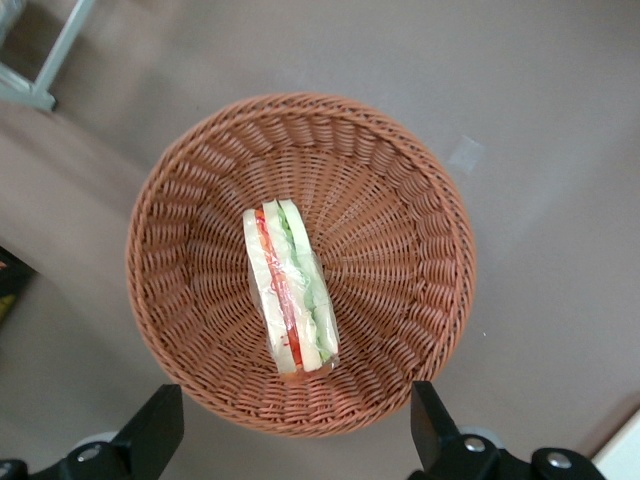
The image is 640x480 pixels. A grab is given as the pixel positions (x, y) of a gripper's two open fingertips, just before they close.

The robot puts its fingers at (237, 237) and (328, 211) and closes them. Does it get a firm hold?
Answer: No

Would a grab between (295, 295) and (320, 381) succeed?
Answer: No

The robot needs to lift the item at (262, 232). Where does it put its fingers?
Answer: [[250, 335], [354, 303]]

